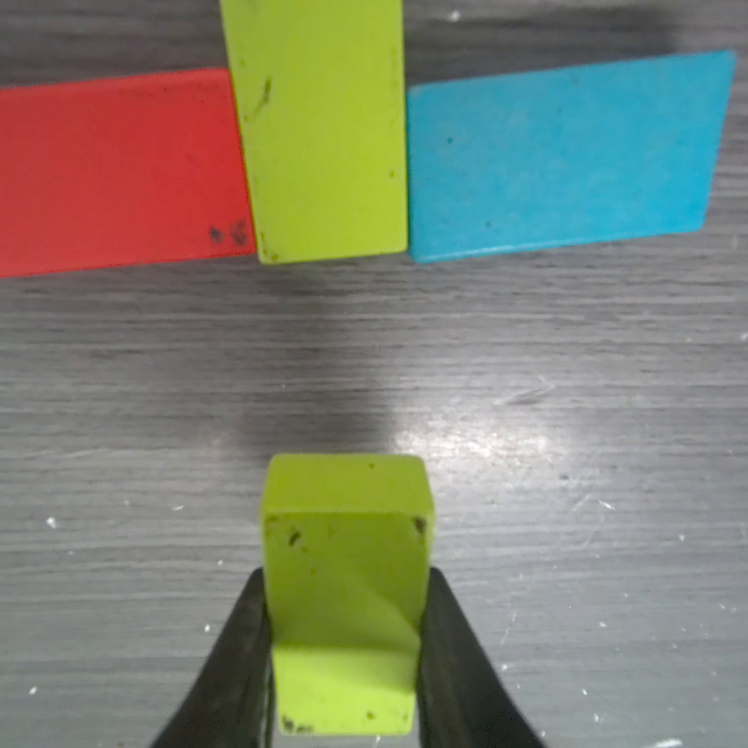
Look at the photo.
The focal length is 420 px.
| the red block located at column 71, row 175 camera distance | 7.7 centimetres |
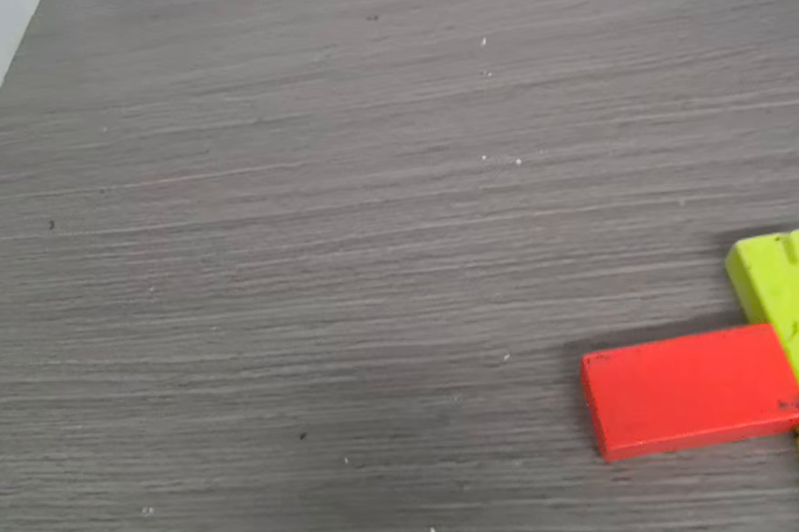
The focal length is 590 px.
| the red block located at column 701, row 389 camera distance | 18.3 centimetres |
